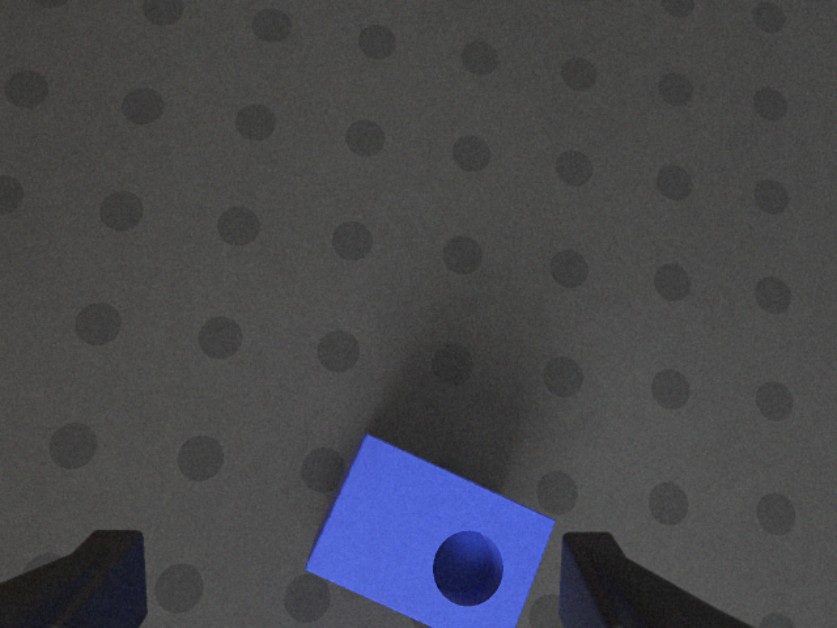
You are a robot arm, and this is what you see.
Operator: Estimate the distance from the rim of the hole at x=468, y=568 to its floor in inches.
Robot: 0.7 inches
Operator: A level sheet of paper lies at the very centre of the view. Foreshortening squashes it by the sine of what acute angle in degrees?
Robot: 77 deg
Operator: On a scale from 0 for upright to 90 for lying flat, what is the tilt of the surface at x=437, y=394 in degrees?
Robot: 90 deg
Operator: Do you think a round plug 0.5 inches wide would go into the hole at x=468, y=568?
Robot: yes
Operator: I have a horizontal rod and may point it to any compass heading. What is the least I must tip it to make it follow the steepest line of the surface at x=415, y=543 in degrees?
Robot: 0 deg
